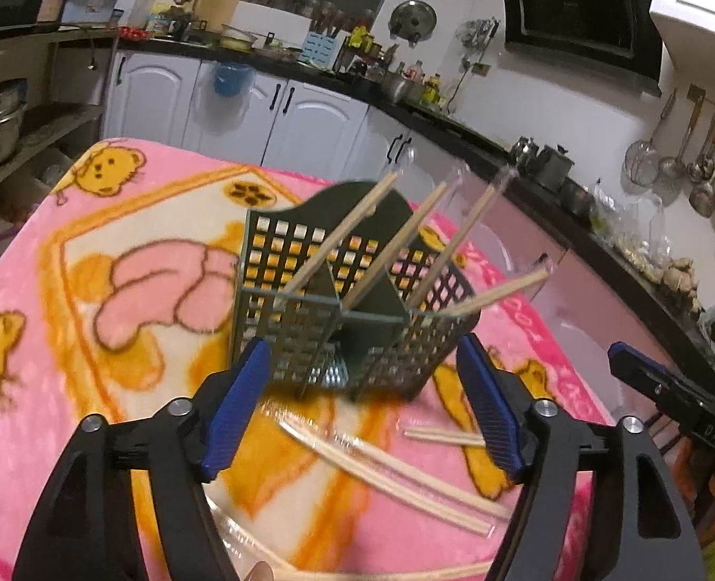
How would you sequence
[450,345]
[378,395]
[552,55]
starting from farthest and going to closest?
1. [552,55]
2. [378,395]
3. [450,345]

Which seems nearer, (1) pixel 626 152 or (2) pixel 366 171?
(1) pixel 626 152

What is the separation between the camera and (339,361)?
0.916 feet

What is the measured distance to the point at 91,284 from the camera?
23.8 cm

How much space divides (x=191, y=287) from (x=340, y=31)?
6.410 ft

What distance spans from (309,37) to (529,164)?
1430 mm

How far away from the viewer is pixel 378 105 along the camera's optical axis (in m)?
1.310

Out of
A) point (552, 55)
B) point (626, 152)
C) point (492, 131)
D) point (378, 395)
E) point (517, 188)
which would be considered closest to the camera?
point (378, 395)

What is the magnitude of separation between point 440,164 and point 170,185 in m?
0.774

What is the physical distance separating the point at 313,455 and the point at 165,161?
514 mm

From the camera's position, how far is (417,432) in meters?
0.269

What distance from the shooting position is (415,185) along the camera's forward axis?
103.9 cm

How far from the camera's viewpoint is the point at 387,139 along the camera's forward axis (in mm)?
1222

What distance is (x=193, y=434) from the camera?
6.8cm

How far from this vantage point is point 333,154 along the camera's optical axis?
1503 millimetres

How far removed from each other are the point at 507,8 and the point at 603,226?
1329mm

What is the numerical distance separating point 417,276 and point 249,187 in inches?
13.98

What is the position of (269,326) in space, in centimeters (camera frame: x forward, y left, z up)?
(20.0, 5.5, -2.3)

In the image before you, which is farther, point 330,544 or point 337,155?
point 337,155

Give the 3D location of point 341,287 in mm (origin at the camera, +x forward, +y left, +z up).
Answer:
(285, 14, 2)

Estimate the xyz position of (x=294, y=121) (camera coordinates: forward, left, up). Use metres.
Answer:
(1.341, 0.291, 0.769)

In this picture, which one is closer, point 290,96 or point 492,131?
point 290,96

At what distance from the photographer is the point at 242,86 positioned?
1.120m
